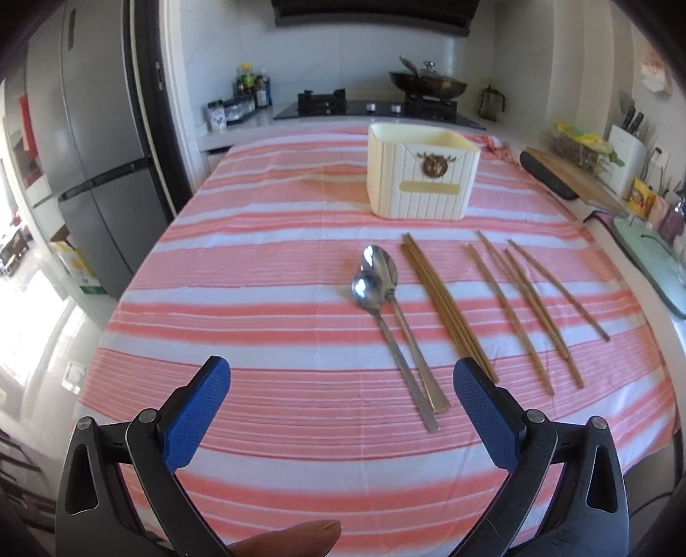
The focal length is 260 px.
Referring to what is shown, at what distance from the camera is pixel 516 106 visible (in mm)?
791

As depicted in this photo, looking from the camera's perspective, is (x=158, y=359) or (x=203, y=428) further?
(x=158, y=359)

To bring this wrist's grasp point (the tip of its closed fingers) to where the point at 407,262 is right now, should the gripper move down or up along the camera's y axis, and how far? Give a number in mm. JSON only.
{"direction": "up", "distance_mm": 61}

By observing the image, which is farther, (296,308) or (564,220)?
(564,220)

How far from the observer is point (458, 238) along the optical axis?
364 mm

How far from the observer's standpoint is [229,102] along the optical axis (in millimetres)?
717

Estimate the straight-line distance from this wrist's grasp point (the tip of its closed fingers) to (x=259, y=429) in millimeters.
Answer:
125

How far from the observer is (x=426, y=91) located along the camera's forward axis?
0.746 meters

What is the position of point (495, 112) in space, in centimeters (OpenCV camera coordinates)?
(75.8, -84.3, 93.4)

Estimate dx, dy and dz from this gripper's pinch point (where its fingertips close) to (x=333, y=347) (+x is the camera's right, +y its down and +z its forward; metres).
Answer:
(-0.007, 0.026, 0.118)

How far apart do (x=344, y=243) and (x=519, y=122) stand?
1.114m

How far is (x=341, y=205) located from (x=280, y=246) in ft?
0.443

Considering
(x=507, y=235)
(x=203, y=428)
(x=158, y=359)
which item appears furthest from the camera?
(x=507, y=235)

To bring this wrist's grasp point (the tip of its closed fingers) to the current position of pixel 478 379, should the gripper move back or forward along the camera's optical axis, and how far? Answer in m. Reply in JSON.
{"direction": "back", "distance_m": 0.044}

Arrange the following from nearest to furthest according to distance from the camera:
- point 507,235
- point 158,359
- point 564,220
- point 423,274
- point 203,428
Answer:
point 203,428 → point 158,359 → point 423,274 → point 507,235 → point 564,220

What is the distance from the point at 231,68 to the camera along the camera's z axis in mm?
798

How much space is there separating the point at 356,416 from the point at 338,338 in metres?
0.081

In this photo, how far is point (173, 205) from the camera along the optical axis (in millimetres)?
795

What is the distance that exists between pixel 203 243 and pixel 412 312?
1.039ft

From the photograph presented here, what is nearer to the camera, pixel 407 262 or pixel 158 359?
pixel 158 359

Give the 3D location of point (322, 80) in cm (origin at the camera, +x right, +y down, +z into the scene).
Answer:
(-8.9, -98.7, 101.1)

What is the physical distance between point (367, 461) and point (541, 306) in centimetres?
28.2

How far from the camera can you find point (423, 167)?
13.05 inches

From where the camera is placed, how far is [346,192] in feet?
1.507

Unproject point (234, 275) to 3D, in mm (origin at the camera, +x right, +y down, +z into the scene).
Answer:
(-135, -10, 319)

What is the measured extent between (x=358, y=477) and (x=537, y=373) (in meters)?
0.206

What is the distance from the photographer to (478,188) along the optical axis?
0.486 meters
